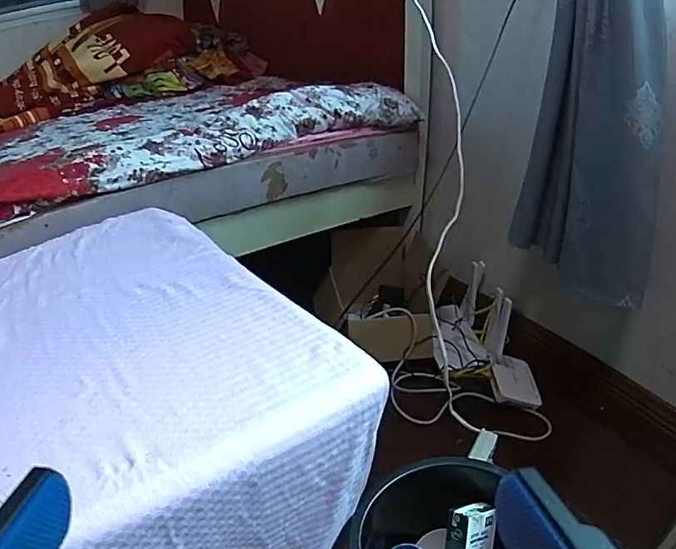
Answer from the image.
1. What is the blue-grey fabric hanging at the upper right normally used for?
It is a curtain, normally used to cover a window and block light or give privacy.
2. closer one? point [411, 442] / point [175, 348]
point [175, 348]
3. From where the camera sits, does point [519, 203] lie nearer than point [464, 225]? Yes or no?
yes
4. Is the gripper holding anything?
No, nothing is visibly held.
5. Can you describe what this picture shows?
A bedroom with a flower-patterned bed, a surface covered by a white cloth, a dark bin, and a cardboard box and white devices with antennas among tangled cables on the floor, with blue gripper fingers at the bottom edge.
6. Determine whether the green-and-white carton at [469, 544] or point [597, 219] is closer to the camera.
the green-and-white carton at [469, 544]
7. How far is point [519, 203] to the green-and-white carton at [469, 544] in cm?
62.6 cm
